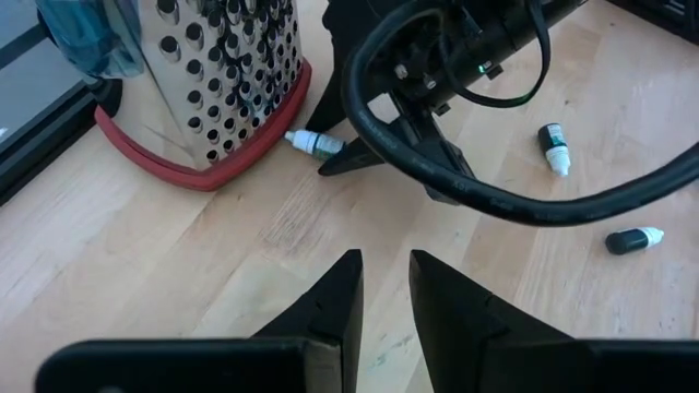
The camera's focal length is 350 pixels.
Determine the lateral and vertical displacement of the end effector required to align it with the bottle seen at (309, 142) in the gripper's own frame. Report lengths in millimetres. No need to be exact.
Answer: left 45 millimeters, up 3 millimeters
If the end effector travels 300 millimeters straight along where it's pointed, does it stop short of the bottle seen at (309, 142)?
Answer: nope
